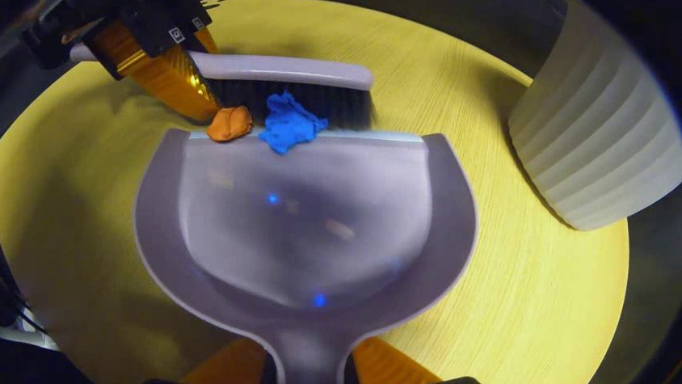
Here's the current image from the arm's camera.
camera-to-blue paper wad located at 289,123 distance ... 17.0 centimeters
the orange wad located at 229,124 depth estimate ... 16.7 centimeters
the broom located at 284,68 depth (from camera) ... 14.8 centimeters
camera-to-lilac dustpan located at 308,226 distance ... 15.7 centimeters
camera-to-point 388,41 distance ... 31.8 centimeters
depth excess of point 366,139 over point 214,231 ... 3.7 centimeters
